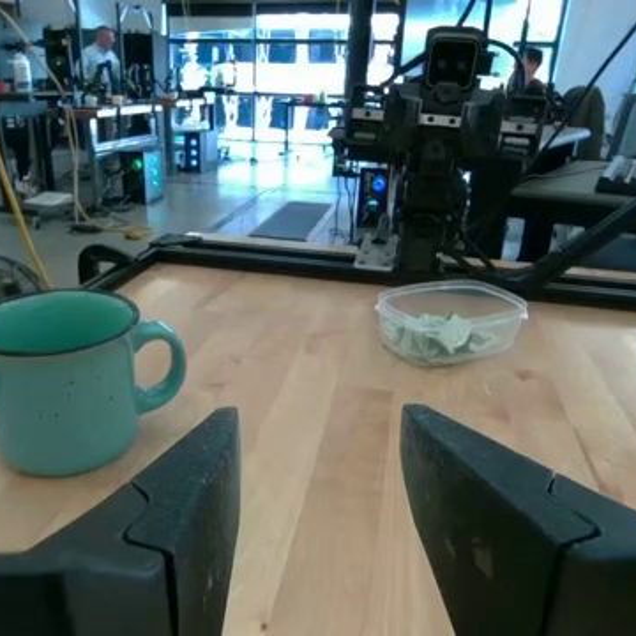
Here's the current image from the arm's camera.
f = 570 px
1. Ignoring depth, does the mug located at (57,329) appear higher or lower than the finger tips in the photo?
Higher
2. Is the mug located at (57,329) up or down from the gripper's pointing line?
Down
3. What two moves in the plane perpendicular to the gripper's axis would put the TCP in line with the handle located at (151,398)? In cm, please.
Left: 9.5 centimetres, down: 14.2 centimetres
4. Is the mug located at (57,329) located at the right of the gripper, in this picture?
No
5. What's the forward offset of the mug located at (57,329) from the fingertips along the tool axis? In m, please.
Roughly 0.298 metres
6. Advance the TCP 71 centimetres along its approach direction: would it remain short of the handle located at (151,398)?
No
